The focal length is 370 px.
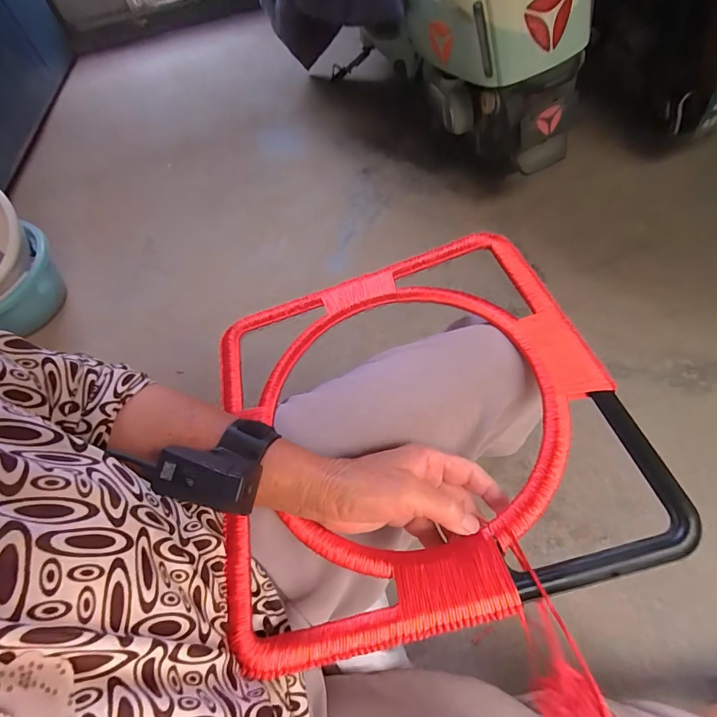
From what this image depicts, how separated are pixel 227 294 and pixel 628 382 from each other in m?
1.140

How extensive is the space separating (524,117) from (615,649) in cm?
110.7

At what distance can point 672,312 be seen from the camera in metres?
0.933

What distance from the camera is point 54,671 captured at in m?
0.149

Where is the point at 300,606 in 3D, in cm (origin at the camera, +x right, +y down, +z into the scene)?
(-4.9, 21.0, 30.9)

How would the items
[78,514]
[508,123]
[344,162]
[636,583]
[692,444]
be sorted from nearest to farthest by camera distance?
[78,514]
[636,583]
[692,444]
[508,123]
[344,162]

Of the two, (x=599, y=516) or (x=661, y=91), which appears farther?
(x=661, y=91)

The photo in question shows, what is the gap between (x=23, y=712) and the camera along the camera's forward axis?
13.1cm

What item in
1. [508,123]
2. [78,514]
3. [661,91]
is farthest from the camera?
[661,91]

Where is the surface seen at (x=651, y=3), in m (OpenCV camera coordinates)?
(0.800, -0.969, 1.072)

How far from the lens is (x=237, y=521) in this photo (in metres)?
0.304

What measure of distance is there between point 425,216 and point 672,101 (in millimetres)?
713

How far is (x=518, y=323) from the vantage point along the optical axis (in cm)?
34.8

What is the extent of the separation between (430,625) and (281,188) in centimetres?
168.4

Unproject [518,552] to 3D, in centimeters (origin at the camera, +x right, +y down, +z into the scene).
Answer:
(11.1, 13.6, 26.0)

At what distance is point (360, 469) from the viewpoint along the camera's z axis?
0.269 meters

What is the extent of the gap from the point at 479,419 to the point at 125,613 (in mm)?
286

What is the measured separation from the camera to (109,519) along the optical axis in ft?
0.636

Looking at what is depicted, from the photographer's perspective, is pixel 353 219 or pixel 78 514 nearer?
pixel 78 514

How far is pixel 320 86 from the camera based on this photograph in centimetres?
200.3

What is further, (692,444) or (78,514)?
(692,444)

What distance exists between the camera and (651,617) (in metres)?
0.664

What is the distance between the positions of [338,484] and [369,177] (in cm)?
136.9
